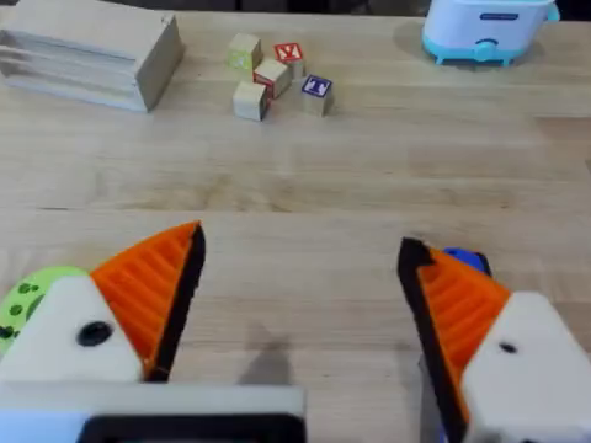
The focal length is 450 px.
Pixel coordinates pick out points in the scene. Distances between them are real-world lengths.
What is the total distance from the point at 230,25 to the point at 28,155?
298mm

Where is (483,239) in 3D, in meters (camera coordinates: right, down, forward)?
(0.186, 0.018, 0.447)

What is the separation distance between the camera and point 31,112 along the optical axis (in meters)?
0.512

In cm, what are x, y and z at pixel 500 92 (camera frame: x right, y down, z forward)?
(25.0, -15.8, 54.8)

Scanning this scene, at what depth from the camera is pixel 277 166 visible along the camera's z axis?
484mm

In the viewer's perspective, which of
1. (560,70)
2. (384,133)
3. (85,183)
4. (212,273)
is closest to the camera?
(212,273)

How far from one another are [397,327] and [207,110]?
31.9 centimetres

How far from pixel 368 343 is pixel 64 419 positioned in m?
0.323

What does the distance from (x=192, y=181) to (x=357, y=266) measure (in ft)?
0.629

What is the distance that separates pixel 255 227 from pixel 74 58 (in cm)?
29.1

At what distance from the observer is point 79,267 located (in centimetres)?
42.1

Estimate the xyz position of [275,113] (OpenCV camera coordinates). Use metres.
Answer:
(-0.023, -0.125, 0.521)

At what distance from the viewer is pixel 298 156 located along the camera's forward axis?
491mm

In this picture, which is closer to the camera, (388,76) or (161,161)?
(161,161)

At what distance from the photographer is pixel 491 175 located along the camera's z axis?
486 millimetres

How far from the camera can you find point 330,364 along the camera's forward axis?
0.383m

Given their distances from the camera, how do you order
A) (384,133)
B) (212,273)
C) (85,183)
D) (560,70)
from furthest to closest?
(560,70), (384,133), (85,183), (212,273)

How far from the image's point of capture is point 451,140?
50.8 cm

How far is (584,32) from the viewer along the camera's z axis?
609 millimetres

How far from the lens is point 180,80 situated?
544 mm

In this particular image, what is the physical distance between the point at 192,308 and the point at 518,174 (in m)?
0.368

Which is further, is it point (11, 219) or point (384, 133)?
point (384, 133)

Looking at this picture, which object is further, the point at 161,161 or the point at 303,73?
the point at 303,73
